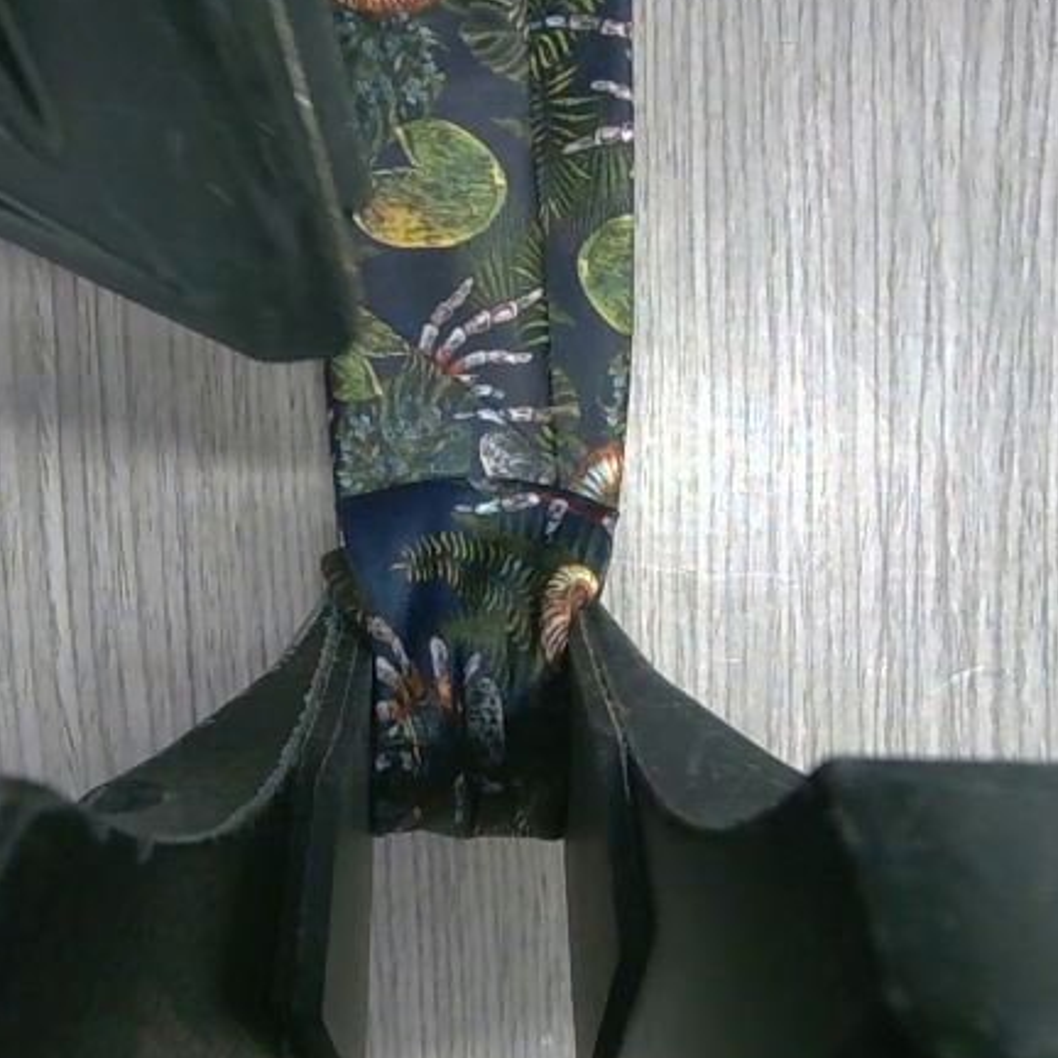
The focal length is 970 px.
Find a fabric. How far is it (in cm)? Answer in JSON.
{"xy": [481, 380], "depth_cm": 14.7}
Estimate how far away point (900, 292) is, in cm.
15.5
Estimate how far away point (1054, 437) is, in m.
0.158
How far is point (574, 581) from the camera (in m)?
0.143
